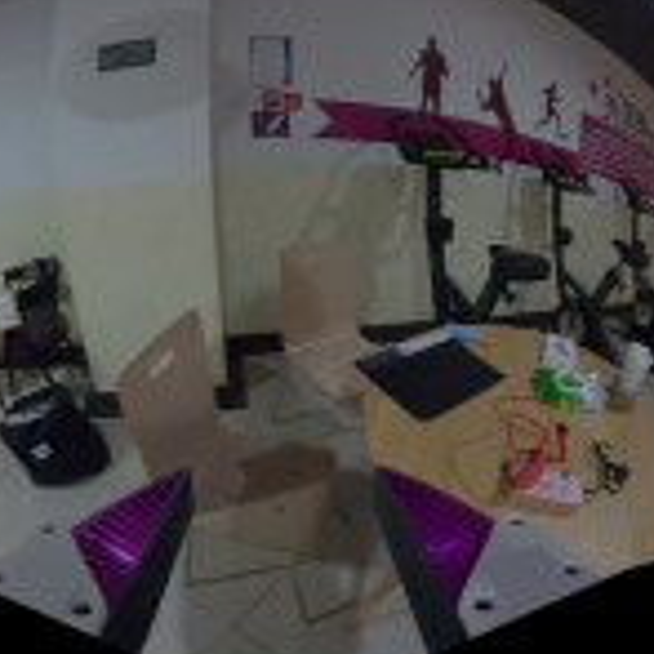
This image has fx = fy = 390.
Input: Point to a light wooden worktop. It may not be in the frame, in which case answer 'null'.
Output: (442, 447)
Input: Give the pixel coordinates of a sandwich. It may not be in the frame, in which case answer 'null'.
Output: null
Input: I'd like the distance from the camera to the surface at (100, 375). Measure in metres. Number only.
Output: 1.71
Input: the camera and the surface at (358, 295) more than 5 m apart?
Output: no
